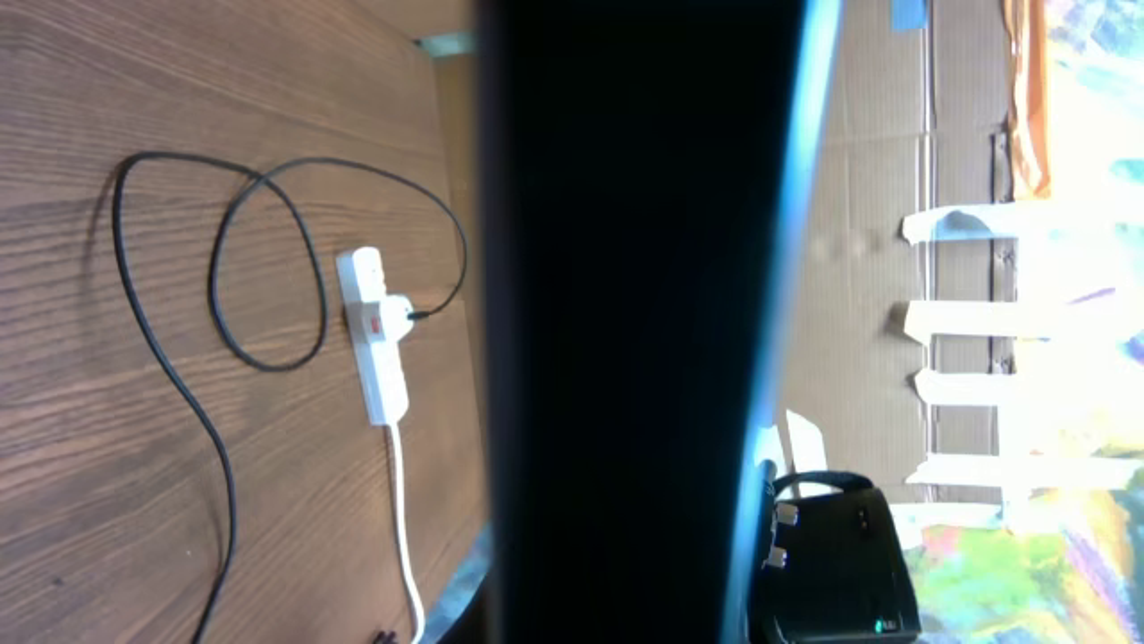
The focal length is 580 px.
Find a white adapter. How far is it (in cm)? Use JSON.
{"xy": [379, 312], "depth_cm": 63.4}
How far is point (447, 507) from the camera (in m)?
0.864
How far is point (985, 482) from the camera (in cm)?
89.8
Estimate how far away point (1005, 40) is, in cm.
79.6
